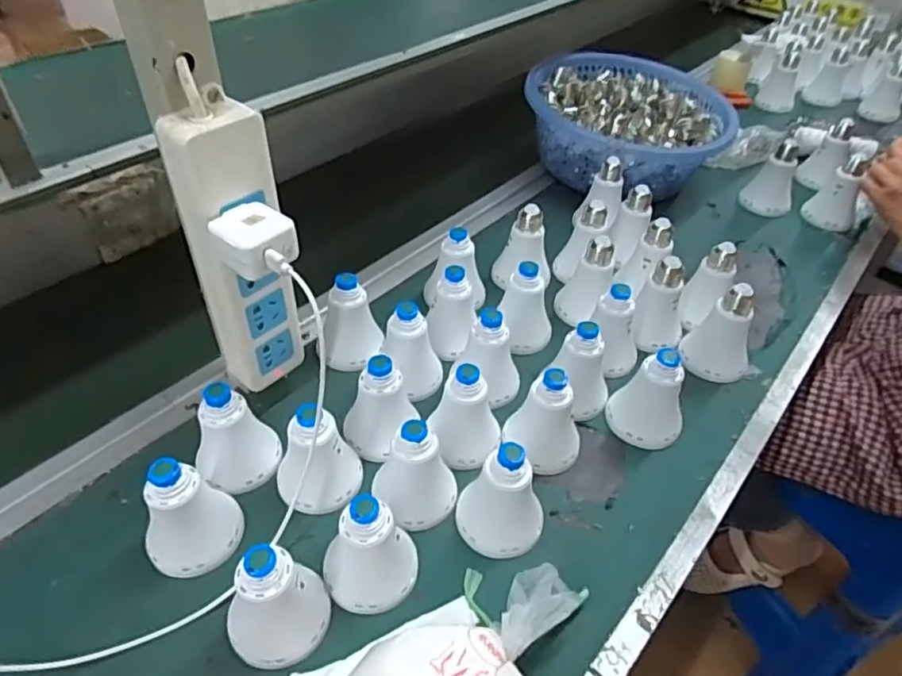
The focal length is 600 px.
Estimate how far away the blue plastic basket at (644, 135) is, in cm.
85.6
